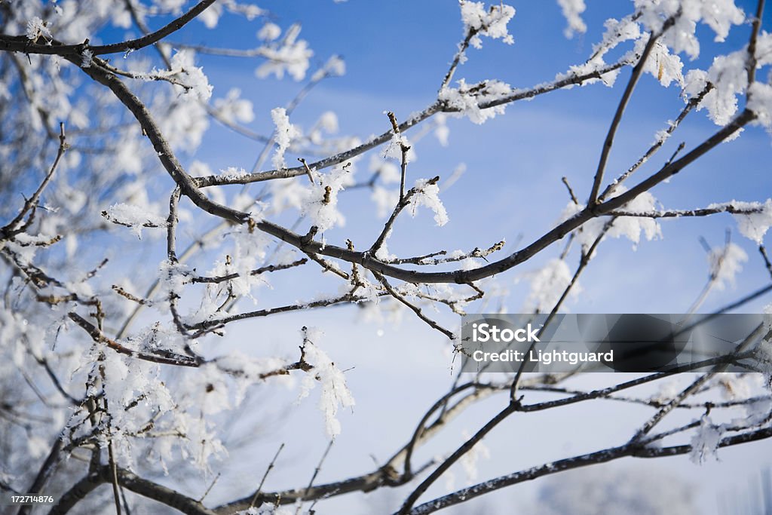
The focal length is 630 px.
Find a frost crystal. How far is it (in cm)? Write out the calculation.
Location: (326, 381)
Edge pixels: (309, 329), (340, 433)
Size in the image = √((340 − 309)² + (433 − 329)²) = 109 px
True size ≈ 6.5 cm
Distance = focal length × true size ÷ size in the image = 630 × 6.5 ÷ 109 = 37.6 cm
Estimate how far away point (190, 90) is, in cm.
51.0
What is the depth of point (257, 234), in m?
0.37
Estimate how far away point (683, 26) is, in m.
0.34
